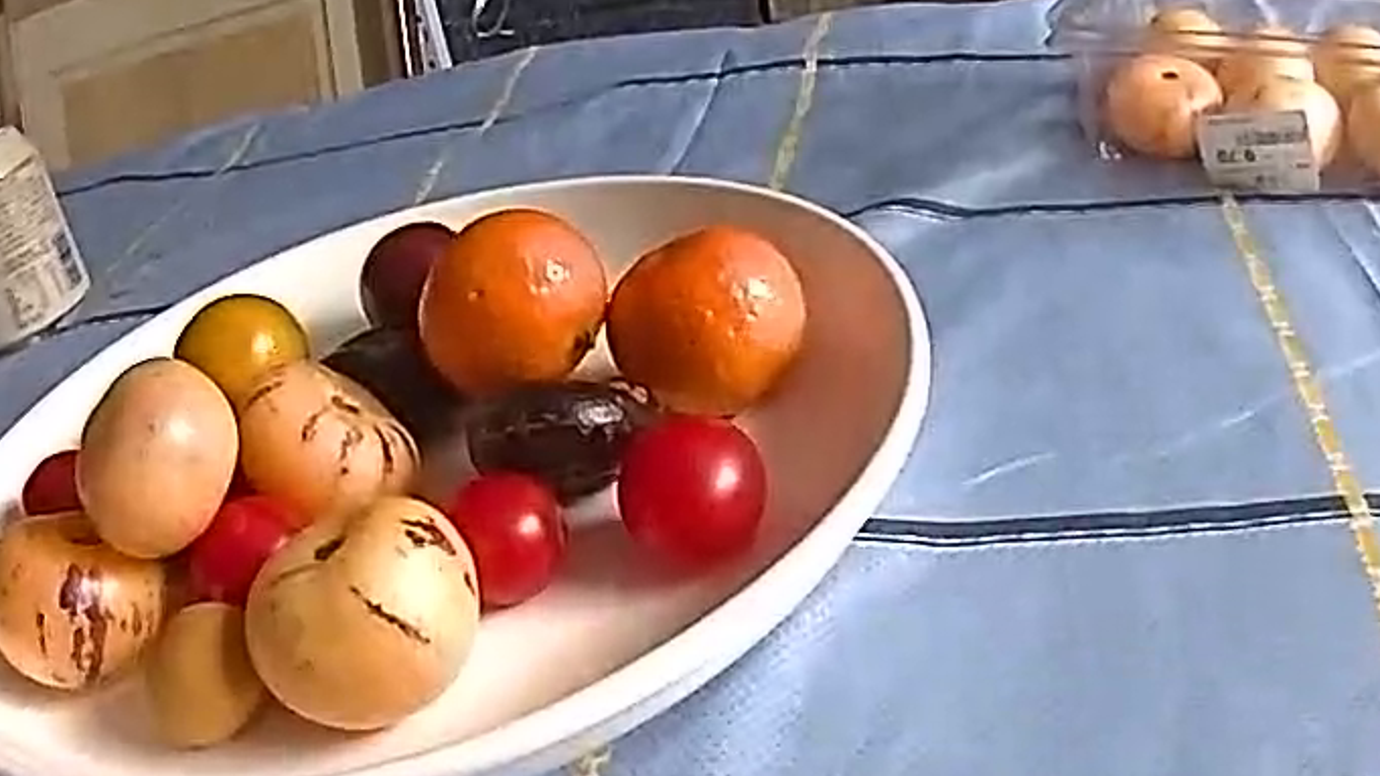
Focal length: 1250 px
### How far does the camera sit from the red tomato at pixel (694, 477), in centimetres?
Close to 24.8 centimetres.

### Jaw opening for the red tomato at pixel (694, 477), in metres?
Approximately 0.030 metres.

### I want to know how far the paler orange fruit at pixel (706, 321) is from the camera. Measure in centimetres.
Roughly 28.4 centimetres from the viewpoint.

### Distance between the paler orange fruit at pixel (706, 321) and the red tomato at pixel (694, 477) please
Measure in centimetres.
5.1 centimetres

